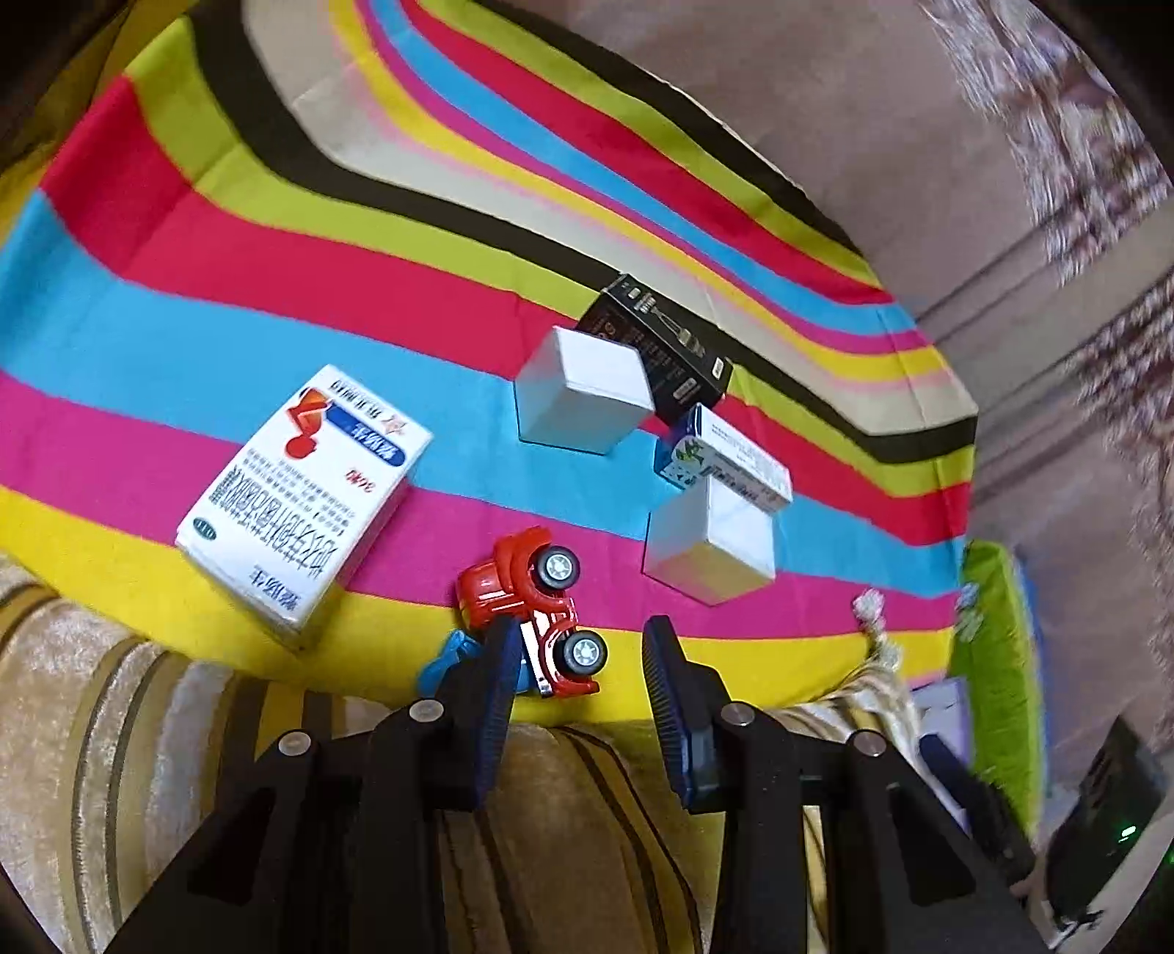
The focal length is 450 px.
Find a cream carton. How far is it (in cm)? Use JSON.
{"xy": [287, 521], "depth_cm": 9.0}
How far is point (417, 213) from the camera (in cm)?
22.0
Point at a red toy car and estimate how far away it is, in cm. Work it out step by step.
Position in the image: (527, 577)
Opposite edges: (504, 537), (555, 695)
Size in the image = √((555 - 504)² + (695 - 537)²) = 166 px
Real size ≈ 5.1 cm
Depth = focal length · real size / size in the image = 450 · 5.1 / 166 = 13.8 cm
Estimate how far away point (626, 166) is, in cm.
41.9
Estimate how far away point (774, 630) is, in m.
0.227
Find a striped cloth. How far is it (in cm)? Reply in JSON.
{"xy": [385, 190], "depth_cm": 21.5}
